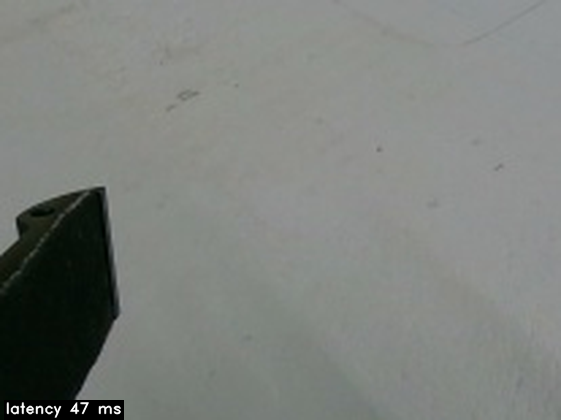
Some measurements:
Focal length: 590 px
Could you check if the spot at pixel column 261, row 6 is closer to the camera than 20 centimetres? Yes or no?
no

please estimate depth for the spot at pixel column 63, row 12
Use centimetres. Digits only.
28.8

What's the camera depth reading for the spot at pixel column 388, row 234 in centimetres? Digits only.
19.4

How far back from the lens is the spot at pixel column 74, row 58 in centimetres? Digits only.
26.3

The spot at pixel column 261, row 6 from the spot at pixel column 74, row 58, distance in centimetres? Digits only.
9.3

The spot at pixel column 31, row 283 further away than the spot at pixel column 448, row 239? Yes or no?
no

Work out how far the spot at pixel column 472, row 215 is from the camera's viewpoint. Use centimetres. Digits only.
19.8

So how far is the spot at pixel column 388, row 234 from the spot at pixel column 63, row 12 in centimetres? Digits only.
20.1

